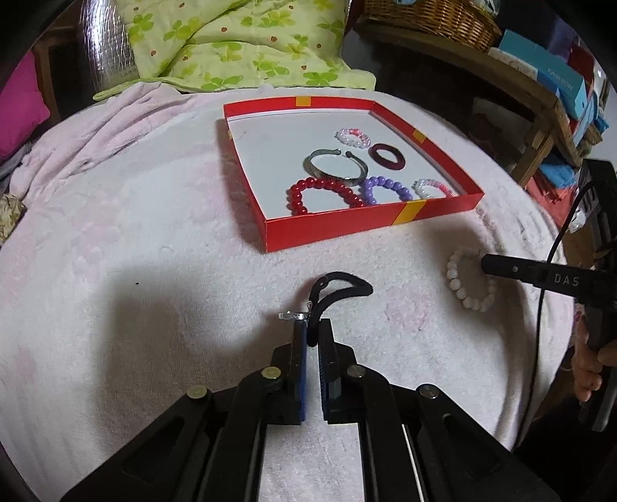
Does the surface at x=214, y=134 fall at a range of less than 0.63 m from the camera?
Yes

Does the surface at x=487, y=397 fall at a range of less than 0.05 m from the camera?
No

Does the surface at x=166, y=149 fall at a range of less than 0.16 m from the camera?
No

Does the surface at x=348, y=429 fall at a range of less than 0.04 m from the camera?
No

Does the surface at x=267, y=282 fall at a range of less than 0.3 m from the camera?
Yes

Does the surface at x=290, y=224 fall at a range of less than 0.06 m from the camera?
No

